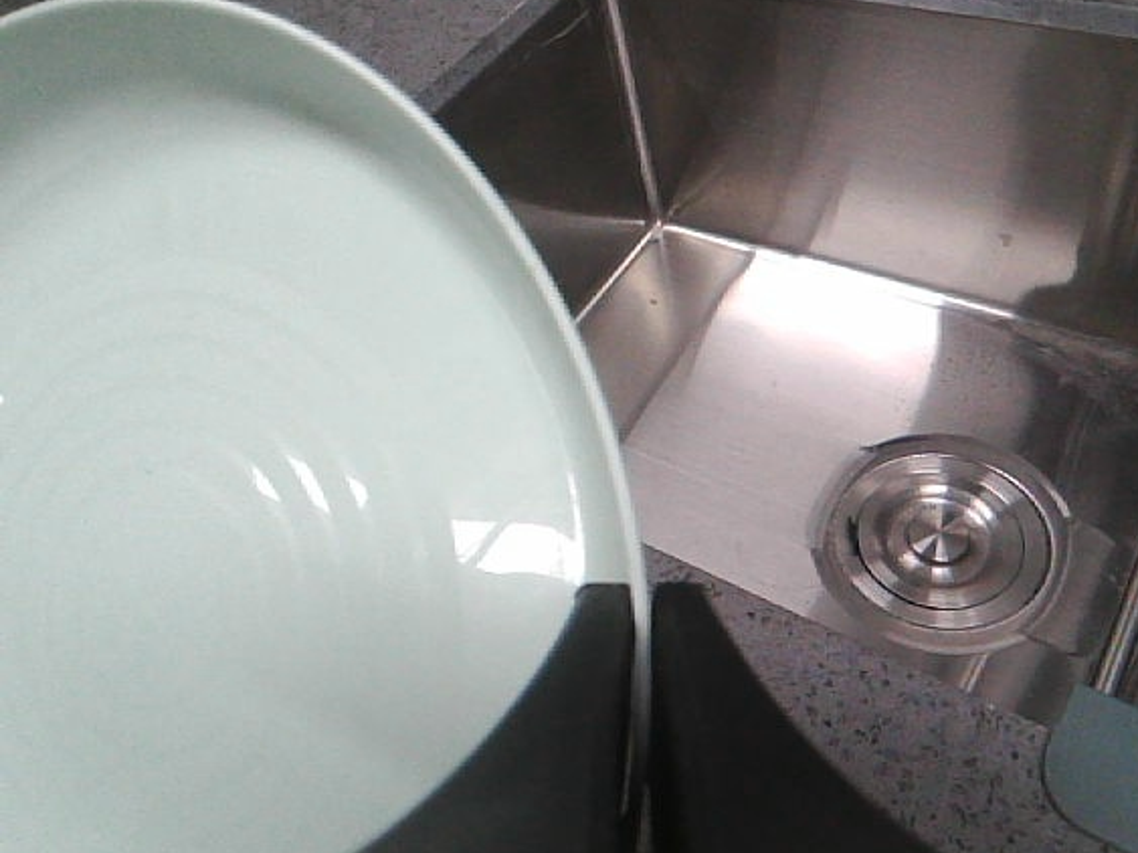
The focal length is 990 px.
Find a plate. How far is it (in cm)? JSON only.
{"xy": [312, 484], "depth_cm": 15.9}
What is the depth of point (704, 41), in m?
0.592
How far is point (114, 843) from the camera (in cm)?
14.7
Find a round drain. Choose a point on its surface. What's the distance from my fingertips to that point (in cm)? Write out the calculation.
Where the fingertips would meet: at (644, 653), depth ≈ 12.0 cm
Round drain: at (944, 530), depth ≈ 54.8 cm
Ahead = object depth - fingertip depth = 54.8 - 12.0 = 42.8 cm
Right of the fingertips ≈ 16.5 cm
Down from the fingertips ≈ 3.9 cm
Total distance = √(ahead² + right² + down²) = √(42.8² + 16.5² + 3.9²) = 46.0 cm
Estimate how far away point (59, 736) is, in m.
0.154
